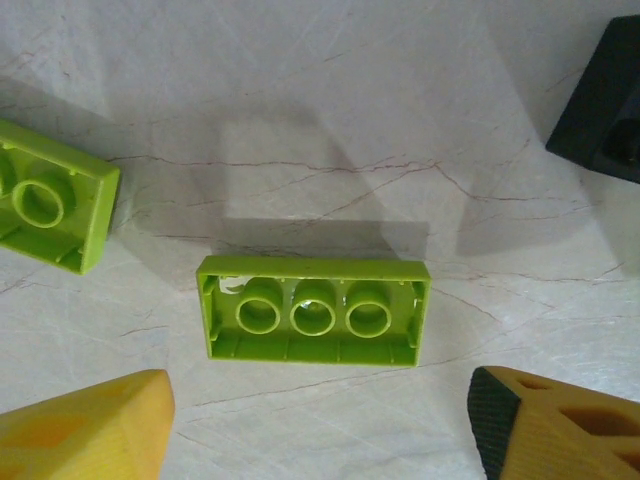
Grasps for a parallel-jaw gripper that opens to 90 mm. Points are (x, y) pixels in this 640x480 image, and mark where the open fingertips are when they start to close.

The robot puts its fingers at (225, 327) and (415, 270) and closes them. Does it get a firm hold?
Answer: No

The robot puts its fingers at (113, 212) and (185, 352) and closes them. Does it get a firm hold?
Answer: No

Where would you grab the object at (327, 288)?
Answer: [[313, 368], [314, 220]]

